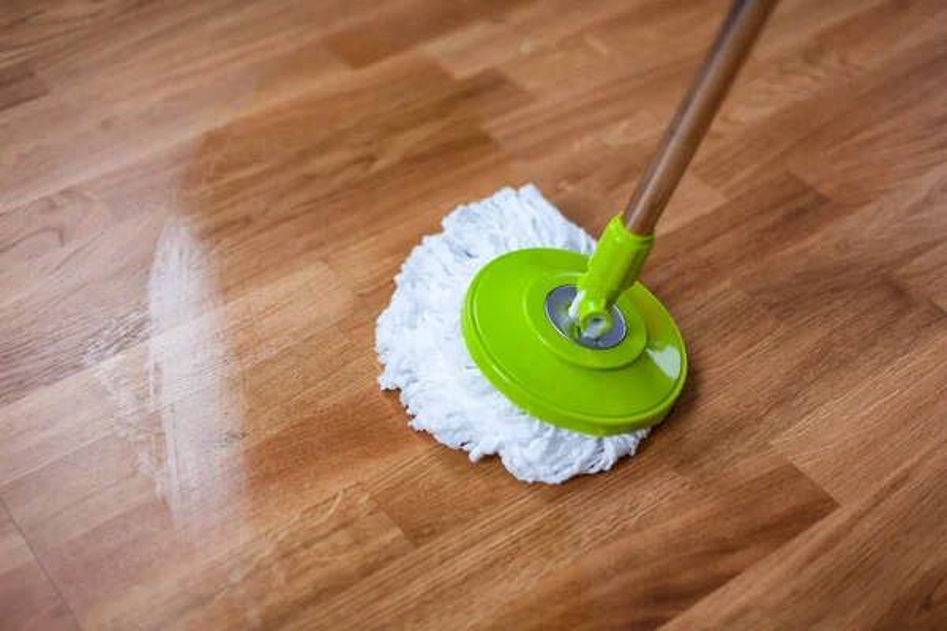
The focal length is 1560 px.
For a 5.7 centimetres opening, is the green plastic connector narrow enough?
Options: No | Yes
Yes
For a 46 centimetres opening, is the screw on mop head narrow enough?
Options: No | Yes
Yes
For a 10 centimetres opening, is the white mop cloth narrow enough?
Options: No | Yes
No
